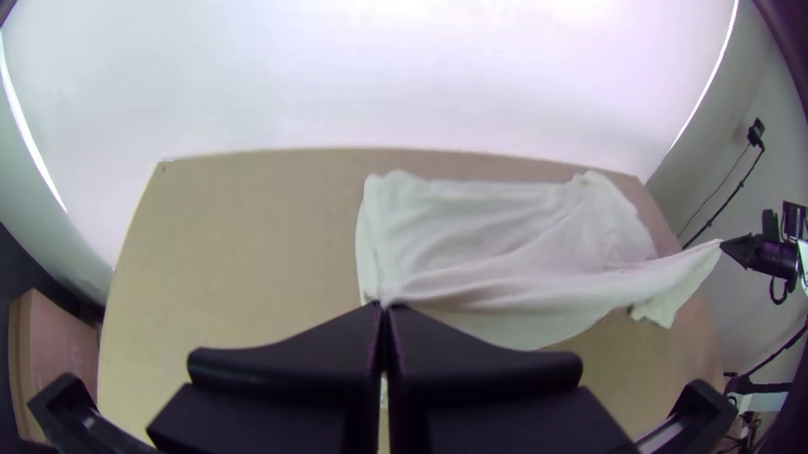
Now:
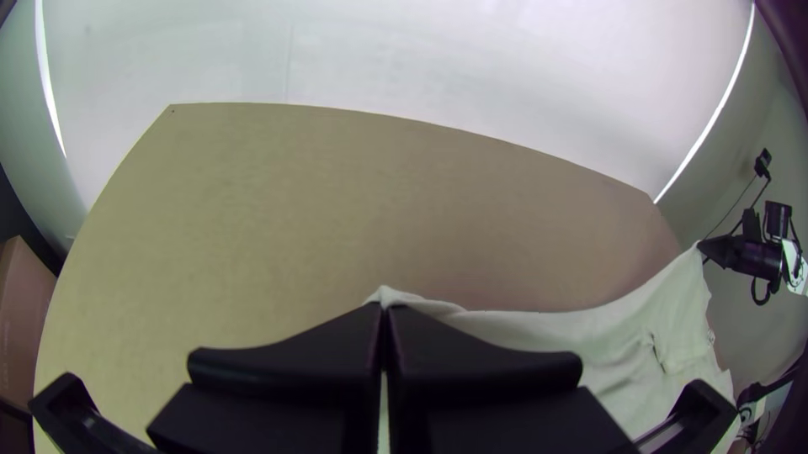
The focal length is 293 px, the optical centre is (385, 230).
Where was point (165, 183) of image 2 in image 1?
[177, 254]
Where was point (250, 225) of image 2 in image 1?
[261, 289]
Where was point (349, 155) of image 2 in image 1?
[338, 202]
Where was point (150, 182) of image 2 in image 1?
[162, 253]
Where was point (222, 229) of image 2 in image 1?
[238, 296]
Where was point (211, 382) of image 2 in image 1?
on the gripper
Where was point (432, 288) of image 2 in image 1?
hidden
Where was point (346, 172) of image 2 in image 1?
[336, 222]
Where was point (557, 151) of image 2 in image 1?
[542, 151]
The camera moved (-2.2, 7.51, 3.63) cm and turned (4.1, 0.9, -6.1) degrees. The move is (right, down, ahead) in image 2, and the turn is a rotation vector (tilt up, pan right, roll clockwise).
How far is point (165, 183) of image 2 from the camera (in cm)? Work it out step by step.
Match in image 1: (177, 254)
Lens distortion: too large to triangulate
Depth by eye ~ 25.4 cm
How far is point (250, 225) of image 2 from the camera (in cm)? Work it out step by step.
Match in image 1: (261, 289)
Lens distortion: too large to triangulate
Depth by eye ~ 25.0 cm
